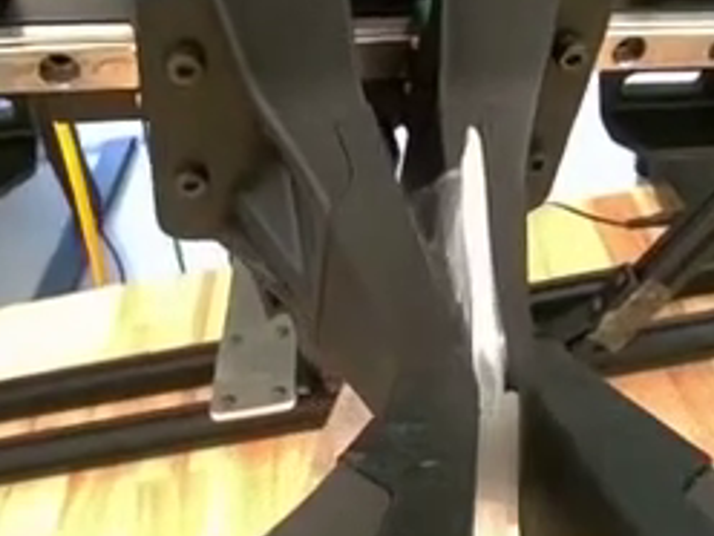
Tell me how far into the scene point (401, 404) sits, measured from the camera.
0.088 m

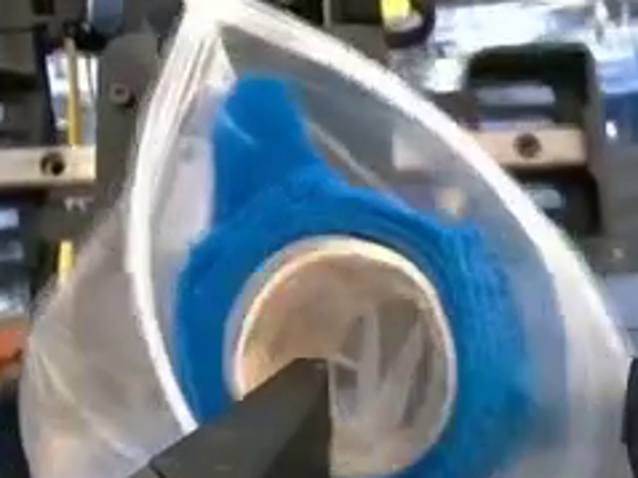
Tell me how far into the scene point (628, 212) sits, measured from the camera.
1.584 m

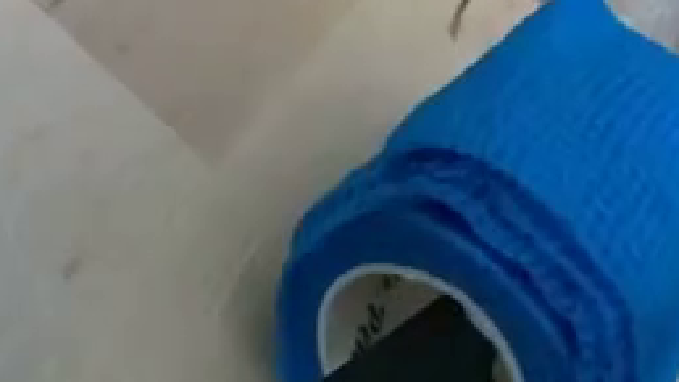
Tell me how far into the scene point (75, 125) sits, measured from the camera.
0.117 m

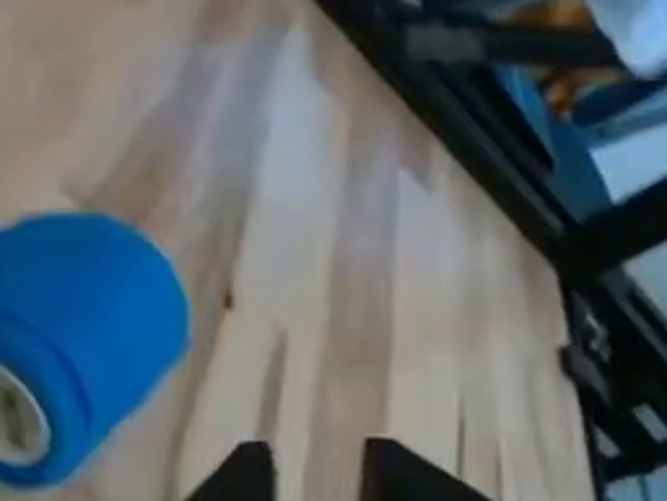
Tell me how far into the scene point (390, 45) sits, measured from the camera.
0.555 m

